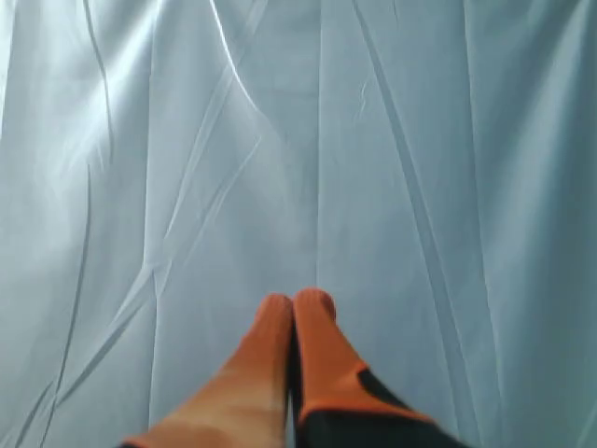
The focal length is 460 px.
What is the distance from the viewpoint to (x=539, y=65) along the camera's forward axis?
2.249ft

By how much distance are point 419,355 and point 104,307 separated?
441mm

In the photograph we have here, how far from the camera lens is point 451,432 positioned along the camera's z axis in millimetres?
613

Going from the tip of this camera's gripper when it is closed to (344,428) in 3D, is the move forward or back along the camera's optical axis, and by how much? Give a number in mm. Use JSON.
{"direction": "back", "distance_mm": 57}

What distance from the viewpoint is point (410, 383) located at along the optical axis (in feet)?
2.060

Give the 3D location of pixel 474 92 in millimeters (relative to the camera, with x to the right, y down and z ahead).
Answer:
(258, -162, 675)

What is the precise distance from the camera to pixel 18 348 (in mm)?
644

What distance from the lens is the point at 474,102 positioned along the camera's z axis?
0.674 m

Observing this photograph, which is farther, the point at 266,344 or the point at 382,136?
the point at 382,136

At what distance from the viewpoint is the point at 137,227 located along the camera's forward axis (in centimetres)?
66.0

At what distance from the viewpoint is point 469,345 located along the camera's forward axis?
2.067ft

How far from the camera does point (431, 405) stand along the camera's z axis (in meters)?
0.624

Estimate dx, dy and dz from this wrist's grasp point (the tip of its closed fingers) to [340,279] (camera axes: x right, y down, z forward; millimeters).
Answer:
(61, 74, 524)

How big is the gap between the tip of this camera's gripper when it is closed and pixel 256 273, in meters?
0.534

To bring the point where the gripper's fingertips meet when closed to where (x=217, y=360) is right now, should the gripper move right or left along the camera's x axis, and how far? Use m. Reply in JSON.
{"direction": "left", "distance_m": 0.108}

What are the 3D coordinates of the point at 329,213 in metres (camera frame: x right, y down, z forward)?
(0.047, 0.013, 0.656)

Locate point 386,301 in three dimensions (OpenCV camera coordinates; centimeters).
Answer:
(12.4, 13.6, 63.9)

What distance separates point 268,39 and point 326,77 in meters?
0.105

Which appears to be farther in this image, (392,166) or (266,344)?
(392,166)

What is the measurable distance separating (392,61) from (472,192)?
225mm

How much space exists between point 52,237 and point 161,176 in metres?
0.175

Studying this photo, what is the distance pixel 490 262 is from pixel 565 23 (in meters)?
0.376

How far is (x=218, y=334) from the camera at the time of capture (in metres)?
0.638

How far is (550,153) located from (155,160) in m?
0.567
